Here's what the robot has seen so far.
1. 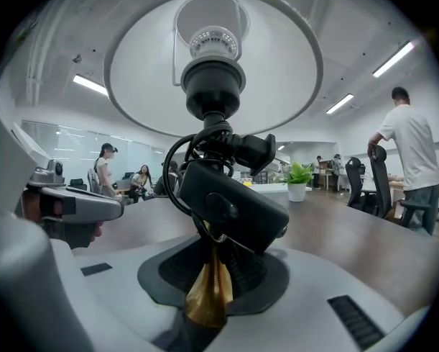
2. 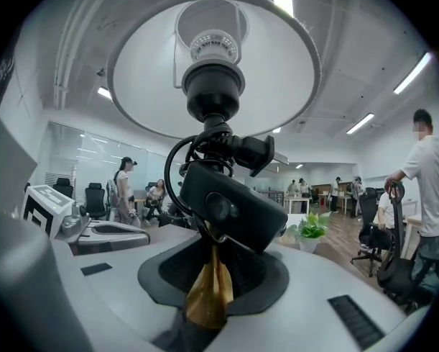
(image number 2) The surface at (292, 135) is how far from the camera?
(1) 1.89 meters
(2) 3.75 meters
2

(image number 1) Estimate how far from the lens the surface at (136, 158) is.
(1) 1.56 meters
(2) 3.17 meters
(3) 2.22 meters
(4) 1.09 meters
2

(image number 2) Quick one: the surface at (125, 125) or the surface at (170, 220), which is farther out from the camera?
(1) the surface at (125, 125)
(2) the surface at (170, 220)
1

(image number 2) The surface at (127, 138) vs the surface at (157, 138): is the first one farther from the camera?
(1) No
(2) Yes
1

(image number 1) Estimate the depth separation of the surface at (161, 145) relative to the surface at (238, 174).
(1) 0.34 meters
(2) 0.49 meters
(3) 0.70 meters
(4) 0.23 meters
3

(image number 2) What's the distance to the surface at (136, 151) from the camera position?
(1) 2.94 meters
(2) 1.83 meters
1

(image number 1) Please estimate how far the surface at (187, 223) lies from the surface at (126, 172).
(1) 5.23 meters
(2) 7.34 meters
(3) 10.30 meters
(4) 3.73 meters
4

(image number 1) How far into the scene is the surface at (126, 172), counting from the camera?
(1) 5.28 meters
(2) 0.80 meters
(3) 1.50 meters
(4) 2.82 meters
4

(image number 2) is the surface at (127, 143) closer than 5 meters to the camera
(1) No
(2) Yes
2

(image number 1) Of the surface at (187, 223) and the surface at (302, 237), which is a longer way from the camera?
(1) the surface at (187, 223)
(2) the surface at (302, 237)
1

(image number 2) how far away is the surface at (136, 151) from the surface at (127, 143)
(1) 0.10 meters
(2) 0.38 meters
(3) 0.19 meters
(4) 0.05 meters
2

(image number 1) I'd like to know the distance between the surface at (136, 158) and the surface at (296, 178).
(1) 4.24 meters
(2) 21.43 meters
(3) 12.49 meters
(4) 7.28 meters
1

